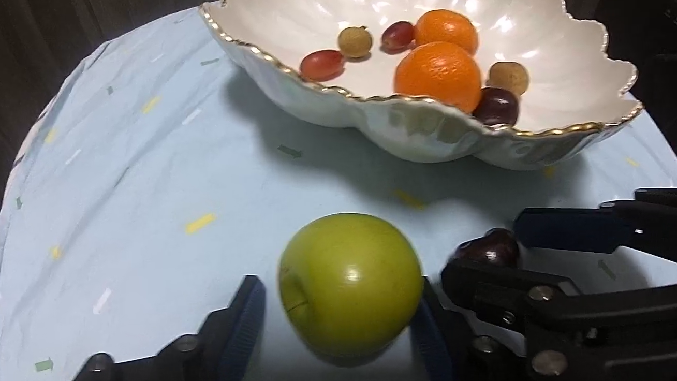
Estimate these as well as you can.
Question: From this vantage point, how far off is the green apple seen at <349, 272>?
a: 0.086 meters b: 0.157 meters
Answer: a

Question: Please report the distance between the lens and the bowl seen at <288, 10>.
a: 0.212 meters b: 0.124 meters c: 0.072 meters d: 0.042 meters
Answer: a

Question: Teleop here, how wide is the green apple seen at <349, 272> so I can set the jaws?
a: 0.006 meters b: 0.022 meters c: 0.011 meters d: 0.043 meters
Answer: d

